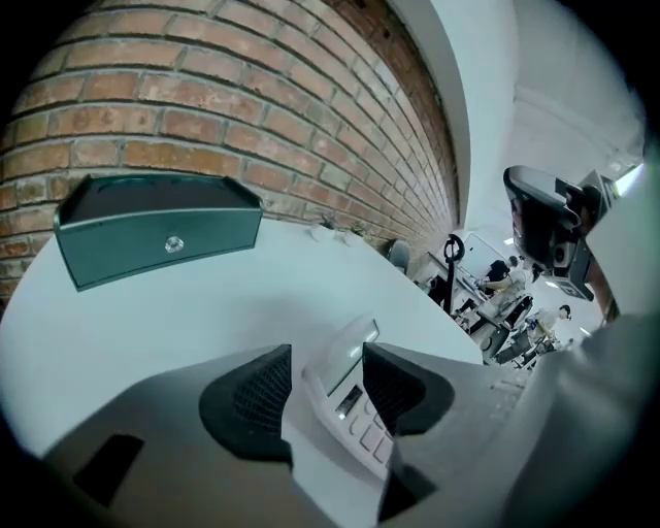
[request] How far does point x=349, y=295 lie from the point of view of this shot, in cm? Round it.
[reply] 27 centimetres
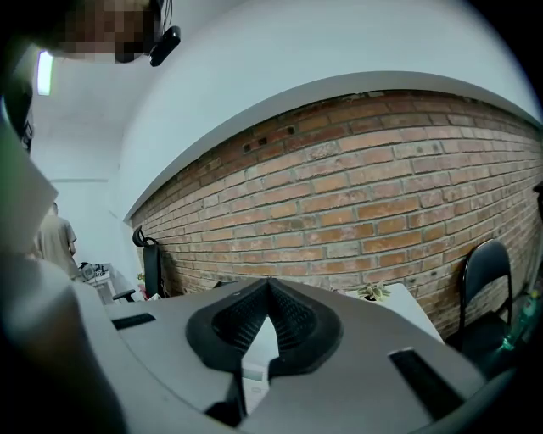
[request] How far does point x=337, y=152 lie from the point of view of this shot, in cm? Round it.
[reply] 38 centimetres
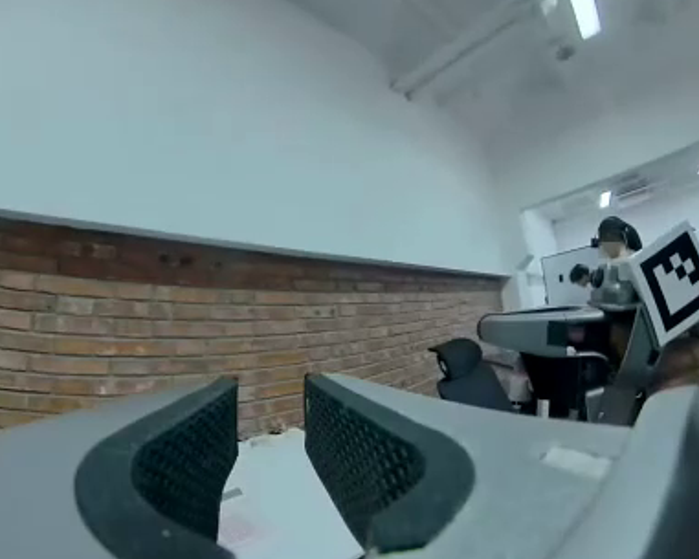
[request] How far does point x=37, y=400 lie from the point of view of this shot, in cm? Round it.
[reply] 46 centimetres
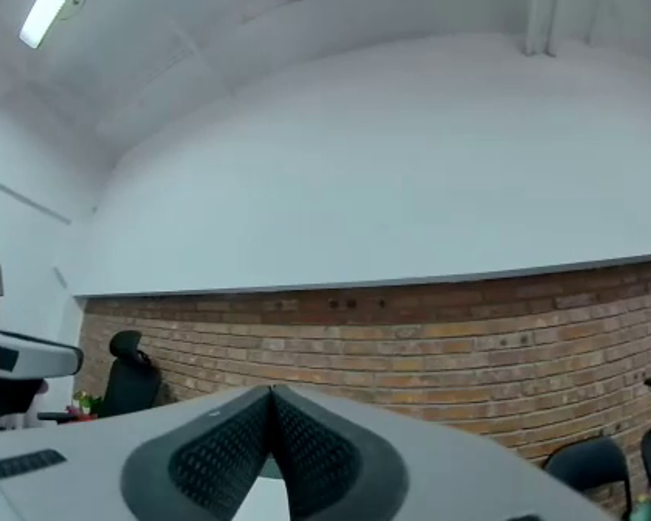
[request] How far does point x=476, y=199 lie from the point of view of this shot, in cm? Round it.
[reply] 84 centimetres
